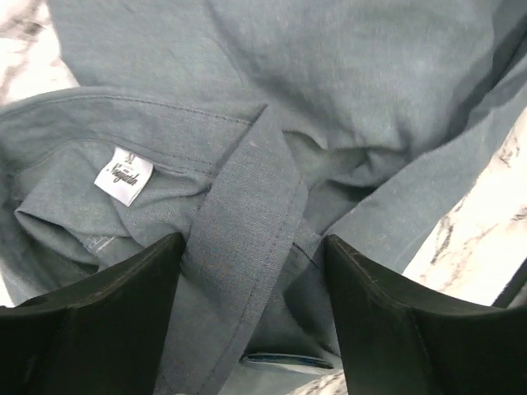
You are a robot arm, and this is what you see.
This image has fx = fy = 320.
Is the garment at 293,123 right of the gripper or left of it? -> Going by the photo, right.
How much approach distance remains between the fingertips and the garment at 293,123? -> I'd say 60 millimeters.
